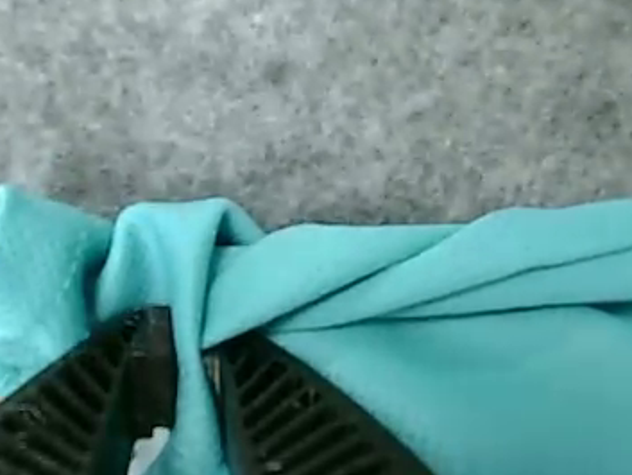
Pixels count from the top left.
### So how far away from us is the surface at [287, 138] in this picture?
123 mm

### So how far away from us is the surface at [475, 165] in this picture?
127 mm

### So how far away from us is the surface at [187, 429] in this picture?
121 mm

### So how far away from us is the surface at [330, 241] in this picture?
117 mm

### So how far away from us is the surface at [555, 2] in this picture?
124 mm

